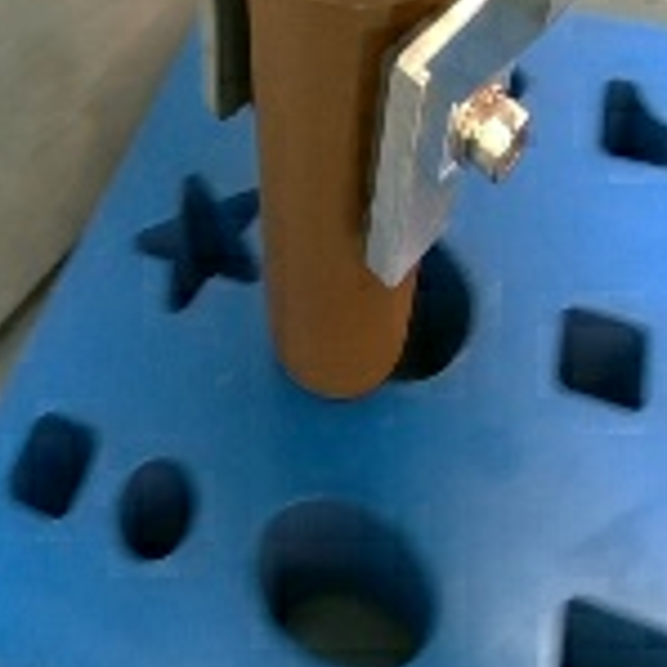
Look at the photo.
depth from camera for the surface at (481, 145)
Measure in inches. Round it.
Its depth is about 5 inches.
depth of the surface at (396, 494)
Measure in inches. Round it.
Close to 7 inches.
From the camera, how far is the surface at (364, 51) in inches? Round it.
Its depth is about 5 inches.
